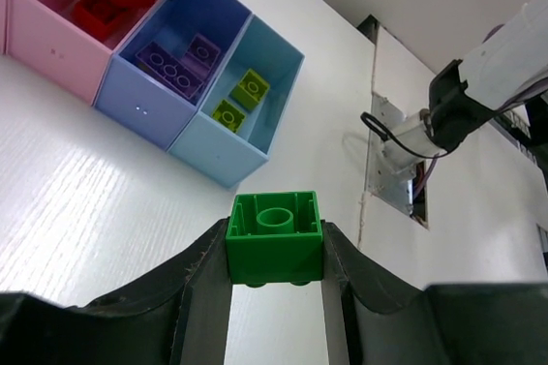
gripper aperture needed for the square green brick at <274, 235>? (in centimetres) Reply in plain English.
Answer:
3.1 centimeters, roughly.
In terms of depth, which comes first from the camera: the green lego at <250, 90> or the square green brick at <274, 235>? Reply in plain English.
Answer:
the square green brick
